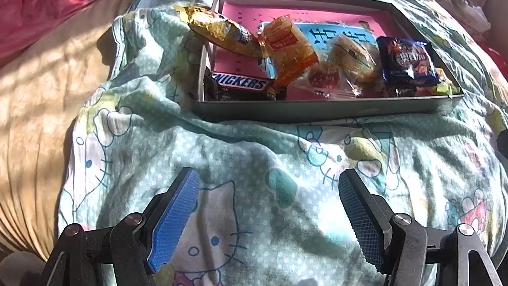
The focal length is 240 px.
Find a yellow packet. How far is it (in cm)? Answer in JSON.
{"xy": [219, 29], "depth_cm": 22.5}
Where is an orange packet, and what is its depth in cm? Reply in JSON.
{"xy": [290, 52], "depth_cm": 20.9}
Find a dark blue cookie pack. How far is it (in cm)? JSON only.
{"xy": [407, 63], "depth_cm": 21.8}
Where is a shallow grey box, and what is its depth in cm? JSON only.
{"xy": [313, 110], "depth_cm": 20.0}
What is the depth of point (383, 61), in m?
0.229
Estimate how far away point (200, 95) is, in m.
0.187
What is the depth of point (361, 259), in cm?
14.5
